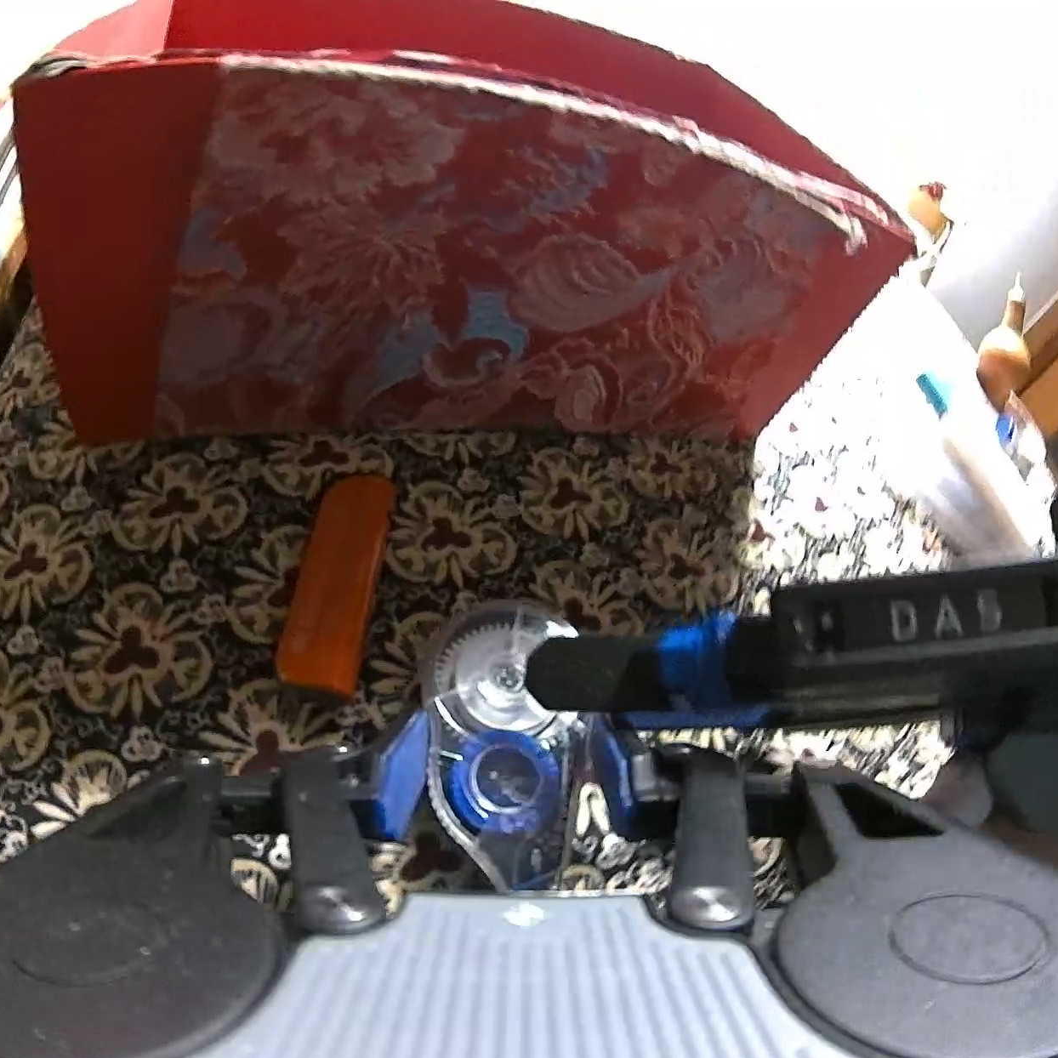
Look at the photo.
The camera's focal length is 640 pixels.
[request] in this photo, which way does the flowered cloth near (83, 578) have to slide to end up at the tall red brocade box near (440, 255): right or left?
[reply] right
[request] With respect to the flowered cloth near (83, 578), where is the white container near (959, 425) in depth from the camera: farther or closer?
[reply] farther
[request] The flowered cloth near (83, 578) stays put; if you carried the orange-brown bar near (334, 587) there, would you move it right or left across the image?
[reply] left
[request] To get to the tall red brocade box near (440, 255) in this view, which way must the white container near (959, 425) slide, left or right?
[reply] left
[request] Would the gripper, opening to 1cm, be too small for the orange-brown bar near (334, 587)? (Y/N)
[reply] Y
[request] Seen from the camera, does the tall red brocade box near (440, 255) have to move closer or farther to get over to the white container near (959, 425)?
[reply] farther
